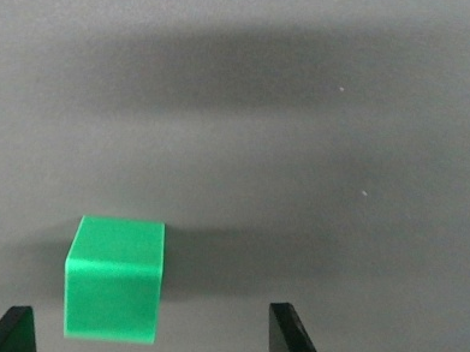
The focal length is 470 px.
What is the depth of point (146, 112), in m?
0.182
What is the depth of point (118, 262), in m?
0.172
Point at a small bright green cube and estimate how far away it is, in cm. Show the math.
Pixel: (113, 268)
Endpoints: (108, 339), (118, 219)
Span in pixels = sqrt((118 - 108)**2 + (339 - 219)**2) = 120 px
True span ~ 4.7 cm
Depth = focal length * true span / span in pixels = 470 * 4.7 / 120 = 18.4 cm
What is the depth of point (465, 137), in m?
0.186
